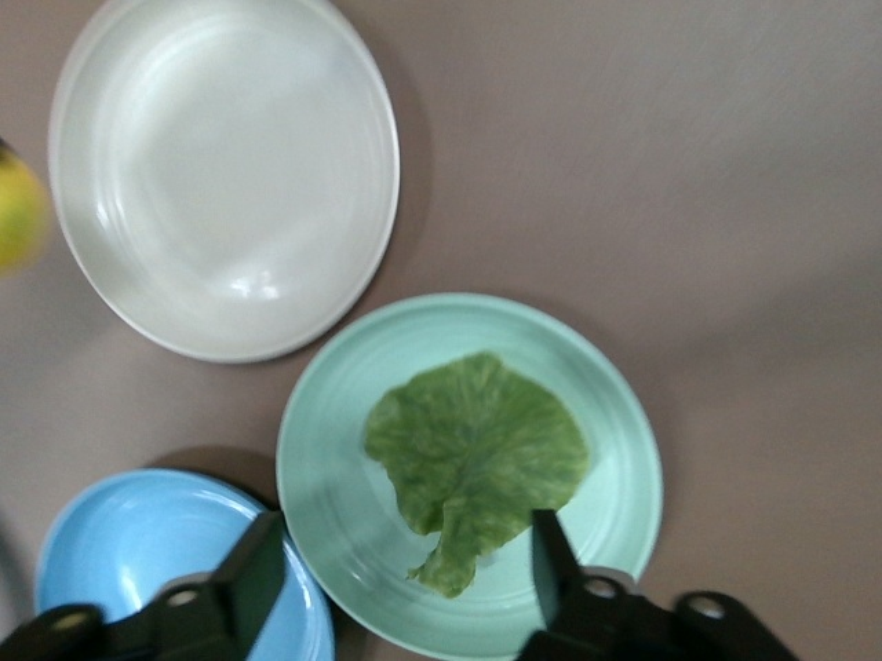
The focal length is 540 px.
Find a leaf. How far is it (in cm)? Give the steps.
Position in the image: (478, 448)
Opposite edges: (398, 386), (521, 531)
Span in pixels = √((521 - 398)² + (531 - 386)²) = 190 px
Actual span ≈ 9.8 cm
Distance from the camera = focal length · actual span / span in pixels = 540 · 9.8 / 190 = 27.9 cm
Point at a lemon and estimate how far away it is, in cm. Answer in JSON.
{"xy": [22, 193], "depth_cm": 27.7}
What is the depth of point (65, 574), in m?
0.341
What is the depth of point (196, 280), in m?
0.315
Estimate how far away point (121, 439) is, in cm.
34.9
